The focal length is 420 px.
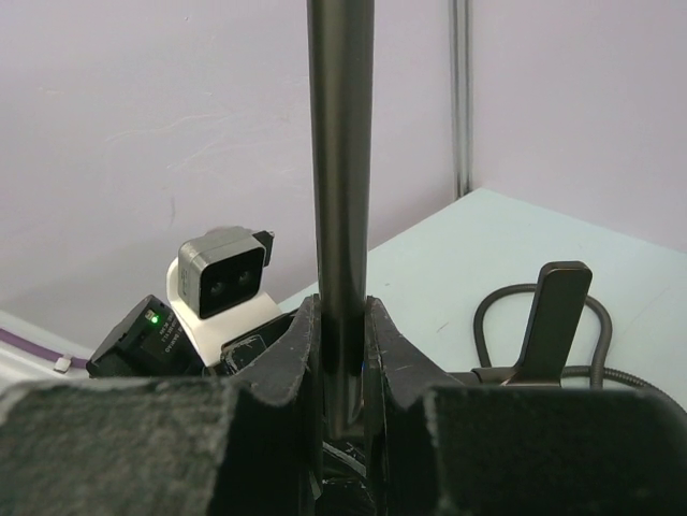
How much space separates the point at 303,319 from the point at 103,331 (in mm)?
644

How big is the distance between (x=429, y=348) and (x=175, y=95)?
1.654 ft

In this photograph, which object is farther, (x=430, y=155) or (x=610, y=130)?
(x=430, y=155)

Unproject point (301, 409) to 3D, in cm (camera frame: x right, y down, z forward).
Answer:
(-0.9, 2.7, 7.6)

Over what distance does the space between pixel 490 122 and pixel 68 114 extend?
0.735m

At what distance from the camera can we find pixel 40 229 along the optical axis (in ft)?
1.786

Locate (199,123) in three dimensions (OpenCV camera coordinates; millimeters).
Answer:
(-218, -201, 610)

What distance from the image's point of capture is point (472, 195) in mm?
945

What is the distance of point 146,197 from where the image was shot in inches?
23.85

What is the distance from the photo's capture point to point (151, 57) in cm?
54.5

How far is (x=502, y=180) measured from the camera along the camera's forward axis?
90.3 centimetres

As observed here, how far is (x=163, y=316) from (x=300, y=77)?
0.516 meters

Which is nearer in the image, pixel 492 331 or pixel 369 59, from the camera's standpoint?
pixel 369 59

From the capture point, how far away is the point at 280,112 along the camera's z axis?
26.59 inches

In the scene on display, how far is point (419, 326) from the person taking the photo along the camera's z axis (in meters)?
0.642

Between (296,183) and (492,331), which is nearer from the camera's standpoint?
(492,331)

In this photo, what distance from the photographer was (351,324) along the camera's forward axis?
125 millimetres
